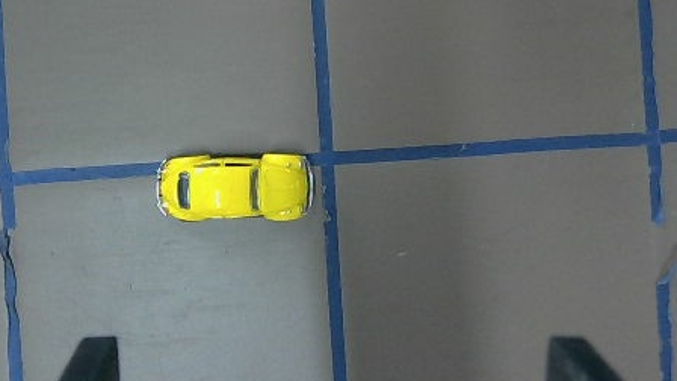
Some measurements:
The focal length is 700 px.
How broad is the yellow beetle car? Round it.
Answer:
4 cm
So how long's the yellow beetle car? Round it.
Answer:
11 cm
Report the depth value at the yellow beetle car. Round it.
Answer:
48 cm
